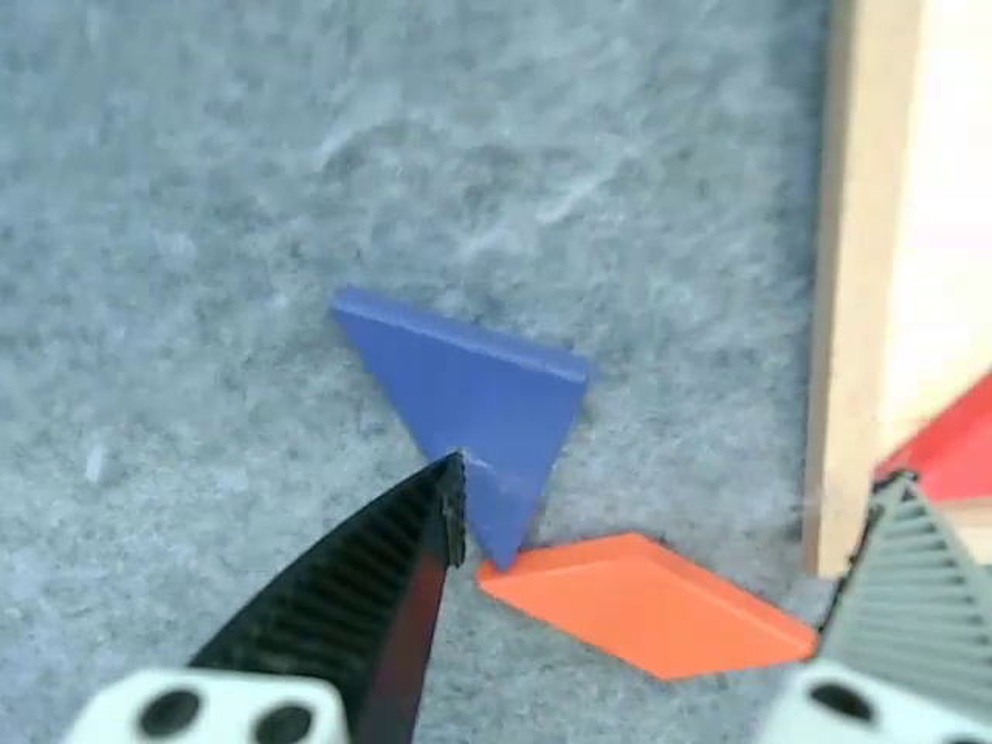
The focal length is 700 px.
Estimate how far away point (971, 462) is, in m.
0.128
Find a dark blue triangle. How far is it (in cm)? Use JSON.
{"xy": [484, 394], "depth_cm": 12.5}
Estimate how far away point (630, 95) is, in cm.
11.1
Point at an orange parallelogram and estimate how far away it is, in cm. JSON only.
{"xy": [617, 592], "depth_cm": 14.2}
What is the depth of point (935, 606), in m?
0.083
